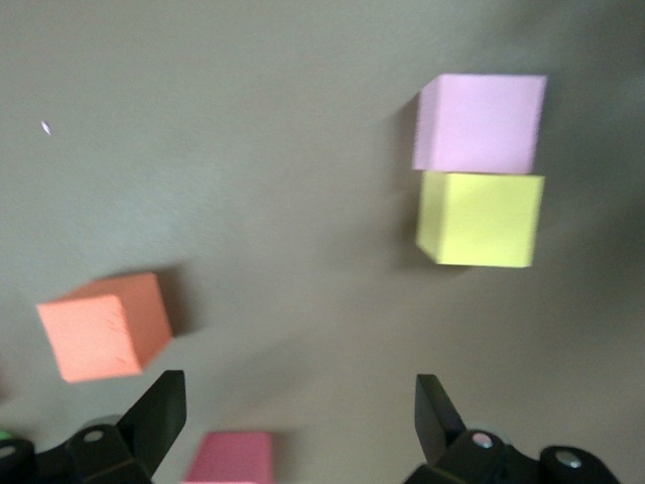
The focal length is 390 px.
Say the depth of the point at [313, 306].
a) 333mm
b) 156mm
a
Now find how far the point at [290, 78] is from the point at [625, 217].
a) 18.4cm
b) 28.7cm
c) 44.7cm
b
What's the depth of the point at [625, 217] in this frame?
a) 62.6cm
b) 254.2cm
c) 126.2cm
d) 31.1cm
d
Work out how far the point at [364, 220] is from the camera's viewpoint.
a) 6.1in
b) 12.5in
b
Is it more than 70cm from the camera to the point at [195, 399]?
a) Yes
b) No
b
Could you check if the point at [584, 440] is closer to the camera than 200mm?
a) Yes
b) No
b
